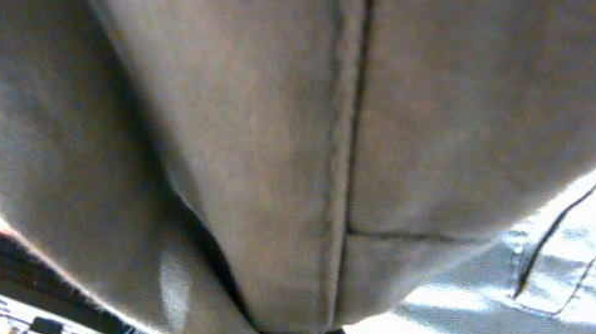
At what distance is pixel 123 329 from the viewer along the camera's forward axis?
231 millimetres

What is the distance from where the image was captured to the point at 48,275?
0.23 m

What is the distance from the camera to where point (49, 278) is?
22.6 cm

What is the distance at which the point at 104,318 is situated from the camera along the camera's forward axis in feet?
0.75

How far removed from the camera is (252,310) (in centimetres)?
7.8

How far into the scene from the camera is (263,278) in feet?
0.24

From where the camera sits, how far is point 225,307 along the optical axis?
0.242 ft
